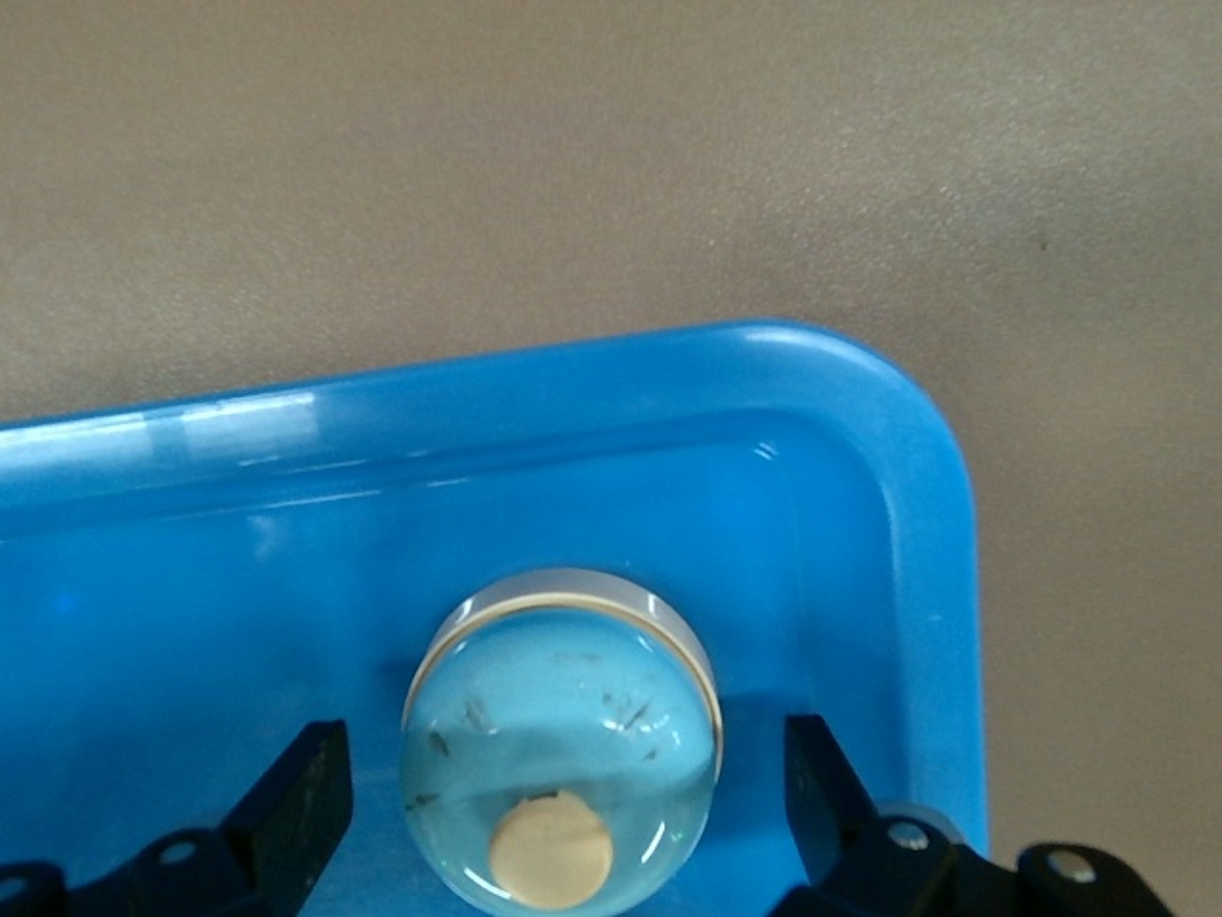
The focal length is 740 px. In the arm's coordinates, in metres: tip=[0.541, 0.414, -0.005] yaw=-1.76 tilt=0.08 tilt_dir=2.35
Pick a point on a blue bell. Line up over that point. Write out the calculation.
Blue bell: pixel (562, 734)
Going straight down, the gripper lands at: (566, 730)
Error right in the picture ≈ 0.003 m
Error up in the picture ≈ 0.021 m
Picture right, in the arm's axes = (cos(yaw), sin(yaw)) = (cos(-1.76), sin(-1.76)) = (-0.188, -0.982)
Picture up, in the arm's axes = (-sin(yaw), cos(yaw)) = (0.982, -0.188)
Move = error right × picture right + error up × picture up = 0.003 × (-0.188, -0.982) + 0.021 × (0.982, -0.188) = (0.020, -0.007) m
Goal = tip + move = (0.541, 0.414) + (0.020, -0.007) = (0.561, 0.407) m
Length of the move = √(0.020² + (-0.007)²) = 0.021 m
Lined up before moving (within 0.02 m)? 0.021 ≥ 0.02, so no
